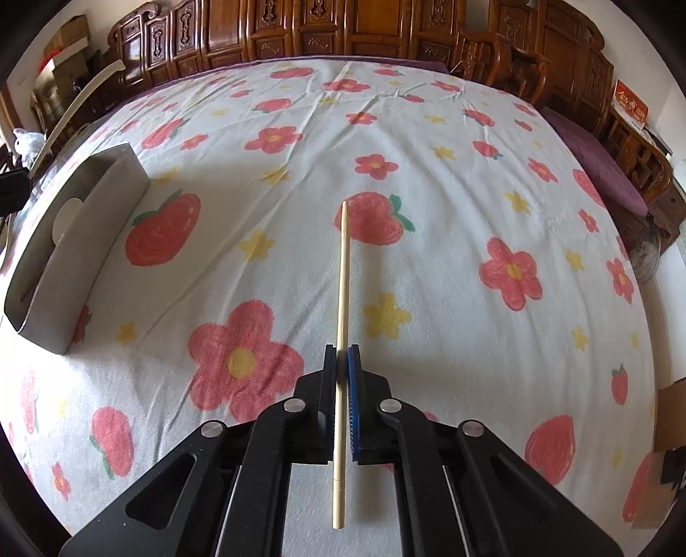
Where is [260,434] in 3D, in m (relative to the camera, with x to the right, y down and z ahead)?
(-0.023, 0.041, 0.063)

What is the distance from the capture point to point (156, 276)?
155 mm

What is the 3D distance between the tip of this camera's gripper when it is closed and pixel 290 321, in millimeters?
37

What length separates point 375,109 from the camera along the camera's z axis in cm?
25.9

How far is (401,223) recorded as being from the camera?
17.3 cm

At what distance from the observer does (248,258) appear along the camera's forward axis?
0.527 feet

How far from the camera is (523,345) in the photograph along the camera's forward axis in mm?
132

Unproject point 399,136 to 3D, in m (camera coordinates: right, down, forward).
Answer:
(0.058, -0.152, 0.228)

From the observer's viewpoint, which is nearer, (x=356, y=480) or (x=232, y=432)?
(x=232, y=432)

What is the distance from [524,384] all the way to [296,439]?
0.434 feet

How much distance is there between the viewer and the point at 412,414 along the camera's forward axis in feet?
0.242

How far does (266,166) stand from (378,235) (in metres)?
0.120

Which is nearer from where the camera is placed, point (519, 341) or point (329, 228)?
point (519, 341)

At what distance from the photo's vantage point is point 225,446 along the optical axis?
0.061m

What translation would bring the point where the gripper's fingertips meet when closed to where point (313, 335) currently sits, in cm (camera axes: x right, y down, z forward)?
(-1.6, -1.2, 0.9)

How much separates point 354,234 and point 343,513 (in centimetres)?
16.1

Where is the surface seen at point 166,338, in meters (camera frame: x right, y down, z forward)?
(-0.108, 0.031, 0.135)

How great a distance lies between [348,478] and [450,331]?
0.095 meters

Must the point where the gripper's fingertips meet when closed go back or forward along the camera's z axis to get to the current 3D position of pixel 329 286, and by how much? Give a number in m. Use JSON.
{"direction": "forward", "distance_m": 0.022}

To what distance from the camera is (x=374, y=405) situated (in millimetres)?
80

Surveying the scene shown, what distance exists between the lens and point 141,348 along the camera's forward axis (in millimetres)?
131

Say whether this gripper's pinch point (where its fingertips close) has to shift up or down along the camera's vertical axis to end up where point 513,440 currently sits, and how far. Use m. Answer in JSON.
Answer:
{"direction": "down", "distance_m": 0.048}

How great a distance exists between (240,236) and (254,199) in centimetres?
3.7

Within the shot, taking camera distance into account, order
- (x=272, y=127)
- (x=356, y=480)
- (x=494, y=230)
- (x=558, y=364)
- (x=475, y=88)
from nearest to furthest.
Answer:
(x=356, y=480) → (x=558, y=364) → (x=494, y=230) → (x=272, y=127) → (x=475, y=88)

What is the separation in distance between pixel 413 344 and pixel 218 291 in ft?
0.388

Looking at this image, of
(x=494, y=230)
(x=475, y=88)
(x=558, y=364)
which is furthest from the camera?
(x=475, y=88)

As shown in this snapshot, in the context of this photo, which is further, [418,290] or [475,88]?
[475,88]
